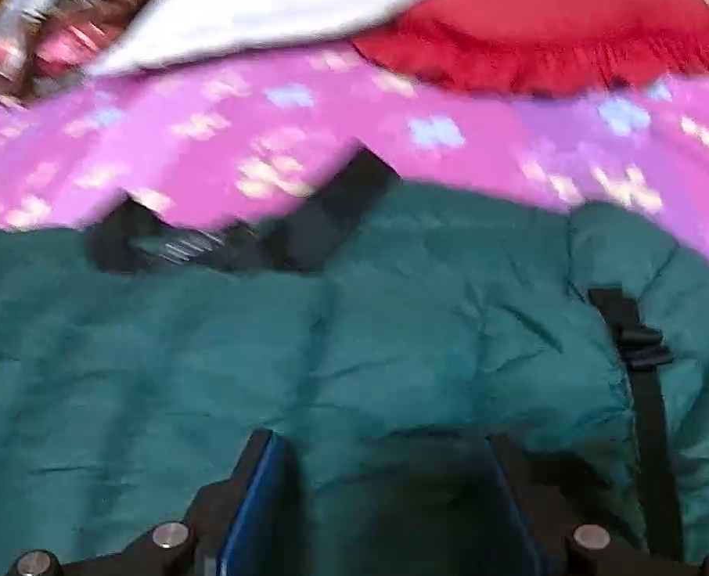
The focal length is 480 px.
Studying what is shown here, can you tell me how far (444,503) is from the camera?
11.1cm

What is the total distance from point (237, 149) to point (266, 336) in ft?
0.710

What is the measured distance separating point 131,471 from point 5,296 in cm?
13.1

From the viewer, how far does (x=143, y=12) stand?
63.4 cm

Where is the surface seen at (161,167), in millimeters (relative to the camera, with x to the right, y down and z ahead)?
(-144, -91, 330)

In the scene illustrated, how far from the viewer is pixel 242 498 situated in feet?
0.289

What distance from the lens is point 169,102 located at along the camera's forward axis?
1.362 ft

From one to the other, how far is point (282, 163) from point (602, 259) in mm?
210

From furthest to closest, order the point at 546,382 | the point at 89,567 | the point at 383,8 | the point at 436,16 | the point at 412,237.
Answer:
the point at 383,8
the point at 436,16
the point at 412,237
the point at 546,382
the point at 89,567

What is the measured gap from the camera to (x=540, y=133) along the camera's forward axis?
29.2 cm

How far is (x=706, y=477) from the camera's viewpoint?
0.103 metres

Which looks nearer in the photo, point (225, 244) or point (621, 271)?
point (621, 271)

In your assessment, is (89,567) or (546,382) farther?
(546,382)

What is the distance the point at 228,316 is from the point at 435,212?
0.317ft

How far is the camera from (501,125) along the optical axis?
303 millimetres

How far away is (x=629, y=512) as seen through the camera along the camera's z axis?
100 millimetres

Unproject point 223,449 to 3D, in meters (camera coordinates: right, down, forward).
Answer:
(-0.037, 0.045, 0.126)
